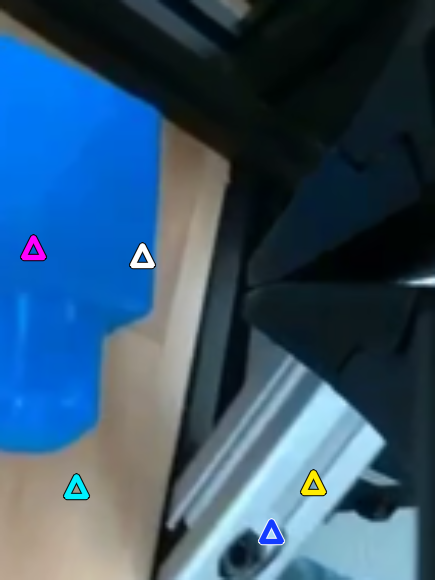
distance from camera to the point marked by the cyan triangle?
0.124 m
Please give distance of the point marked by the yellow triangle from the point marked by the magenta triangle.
0.066 m
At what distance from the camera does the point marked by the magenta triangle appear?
0.105 m
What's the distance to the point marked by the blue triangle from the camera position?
0.128 m
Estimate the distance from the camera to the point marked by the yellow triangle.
0.127 m
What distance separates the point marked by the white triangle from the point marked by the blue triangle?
0.056 m
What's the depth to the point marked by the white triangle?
0.118 m
